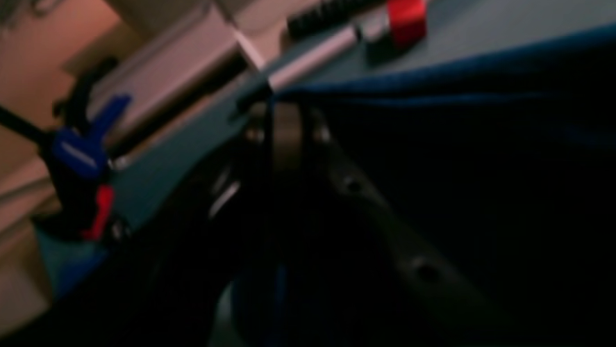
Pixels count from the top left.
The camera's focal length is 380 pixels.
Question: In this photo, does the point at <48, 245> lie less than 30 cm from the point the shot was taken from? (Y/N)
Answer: N

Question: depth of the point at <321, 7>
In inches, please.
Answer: It's roughly 15.8 in from the lens.

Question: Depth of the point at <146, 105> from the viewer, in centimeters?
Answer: Somewhere near 44.1 cm.

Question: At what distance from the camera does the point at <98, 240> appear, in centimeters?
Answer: It's about 36.8 cm away.

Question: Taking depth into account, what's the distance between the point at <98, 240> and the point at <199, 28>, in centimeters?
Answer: Around 26.3 cm.

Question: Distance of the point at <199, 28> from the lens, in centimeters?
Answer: It's roughly 43.6 cm from the lens.

